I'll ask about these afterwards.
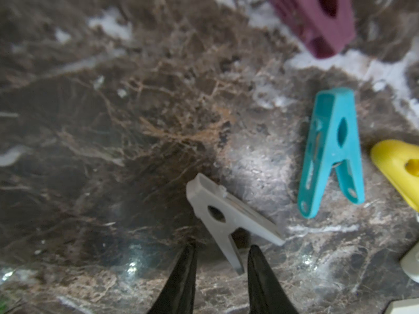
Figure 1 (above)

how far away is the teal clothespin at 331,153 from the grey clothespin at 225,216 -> around 5.2 cm
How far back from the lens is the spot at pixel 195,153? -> around 7.8 cm
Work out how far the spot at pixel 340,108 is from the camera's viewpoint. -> around 6.4 cm
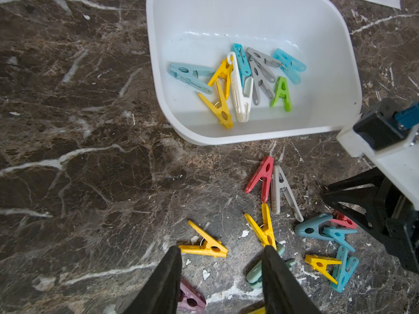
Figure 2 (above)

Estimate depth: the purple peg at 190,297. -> around 18.5 cm
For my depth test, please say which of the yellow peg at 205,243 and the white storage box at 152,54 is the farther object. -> the yellow peg
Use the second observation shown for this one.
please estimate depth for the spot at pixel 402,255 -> around 15.5 cm
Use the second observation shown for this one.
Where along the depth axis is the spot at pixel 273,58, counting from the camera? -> around 24.5 cm
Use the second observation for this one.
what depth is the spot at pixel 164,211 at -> around 20.0 cm
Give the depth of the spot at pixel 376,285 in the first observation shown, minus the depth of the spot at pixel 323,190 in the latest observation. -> -13.2 cm
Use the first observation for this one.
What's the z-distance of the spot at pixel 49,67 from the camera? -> around 6.4 cm
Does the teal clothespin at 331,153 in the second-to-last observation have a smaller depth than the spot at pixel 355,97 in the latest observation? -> yes
